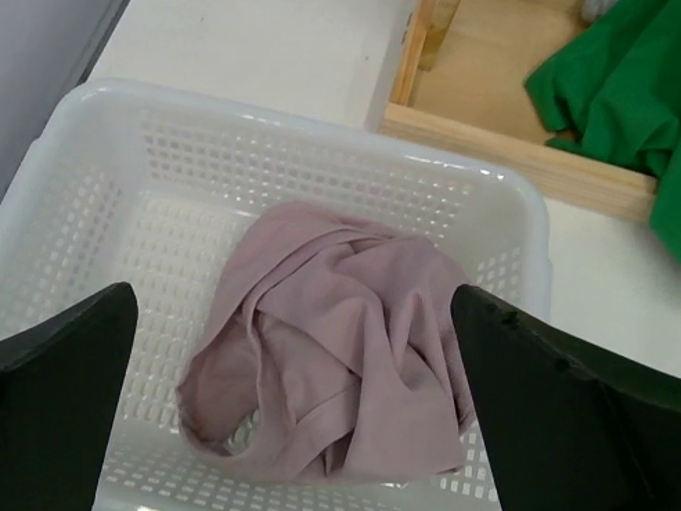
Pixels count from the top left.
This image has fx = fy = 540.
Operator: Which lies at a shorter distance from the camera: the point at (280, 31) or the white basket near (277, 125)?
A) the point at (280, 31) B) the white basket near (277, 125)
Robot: B
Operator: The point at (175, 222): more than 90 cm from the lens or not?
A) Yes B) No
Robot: B
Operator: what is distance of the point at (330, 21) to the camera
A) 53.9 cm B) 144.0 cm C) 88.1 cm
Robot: A
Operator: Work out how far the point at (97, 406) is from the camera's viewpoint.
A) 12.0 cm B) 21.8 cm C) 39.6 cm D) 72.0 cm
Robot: A
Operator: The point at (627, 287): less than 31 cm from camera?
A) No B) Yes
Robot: A
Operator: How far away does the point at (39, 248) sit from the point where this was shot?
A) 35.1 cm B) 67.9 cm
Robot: A
